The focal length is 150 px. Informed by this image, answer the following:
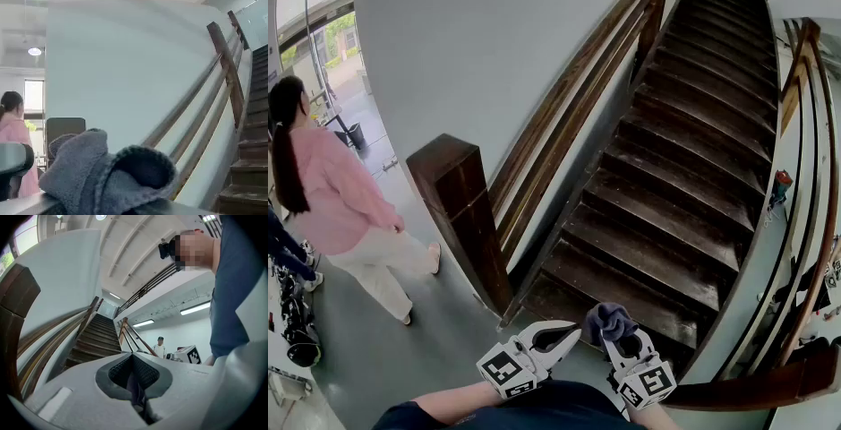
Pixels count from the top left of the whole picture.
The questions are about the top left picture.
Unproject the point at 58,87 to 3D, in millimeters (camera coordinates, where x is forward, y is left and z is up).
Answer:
(674, 362, 106)

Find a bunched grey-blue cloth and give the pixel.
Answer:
(96,175)

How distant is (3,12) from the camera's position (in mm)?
3291

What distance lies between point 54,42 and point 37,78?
5334mm

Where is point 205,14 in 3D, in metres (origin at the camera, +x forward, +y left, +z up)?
(2.153, -1.144, 1.407)

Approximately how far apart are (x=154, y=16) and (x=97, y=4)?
1.865 feet

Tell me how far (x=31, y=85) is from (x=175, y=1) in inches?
206.58

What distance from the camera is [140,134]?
90.2cm

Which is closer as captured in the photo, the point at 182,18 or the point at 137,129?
the point at 137,129

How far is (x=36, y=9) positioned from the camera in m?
3.669

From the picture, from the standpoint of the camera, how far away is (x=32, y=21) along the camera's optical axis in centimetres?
399.9

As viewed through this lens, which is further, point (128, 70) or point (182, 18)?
point (182, 18)

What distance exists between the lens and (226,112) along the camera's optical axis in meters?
1.675

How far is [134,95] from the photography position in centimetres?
94.2

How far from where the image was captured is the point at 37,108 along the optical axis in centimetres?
466.9

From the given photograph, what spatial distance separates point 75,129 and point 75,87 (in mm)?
264

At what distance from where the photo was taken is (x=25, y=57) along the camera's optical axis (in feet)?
16.205
